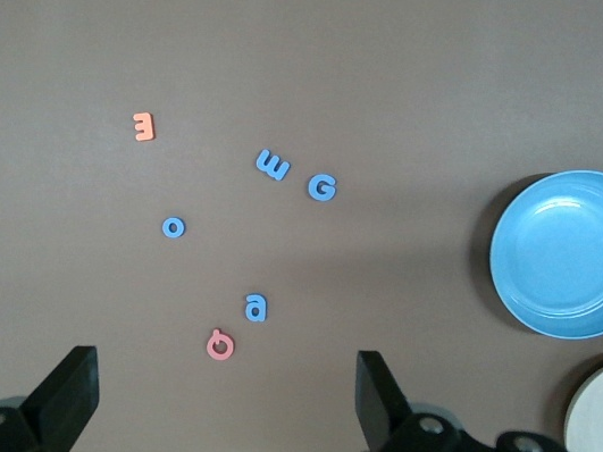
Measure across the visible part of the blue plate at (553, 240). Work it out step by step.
Actual size ~ 19.0 cm
Edges: (553, 175), (553, 335)
Size in the image = 335 - 175 = 160 px
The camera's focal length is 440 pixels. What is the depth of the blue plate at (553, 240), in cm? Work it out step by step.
Distance = focal length * actual size / size in the image = 440 * 19.0 / 160 = 52.2 cm
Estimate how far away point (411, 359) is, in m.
0.545
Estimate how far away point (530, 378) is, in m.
0.544
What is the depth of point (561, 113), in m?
0.517
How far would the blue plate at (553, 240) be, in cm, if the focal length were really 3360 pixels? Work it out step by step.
Distance = focal length * actual size / size in the image = 3360 * 19.0 / 160 = 399.0 cm
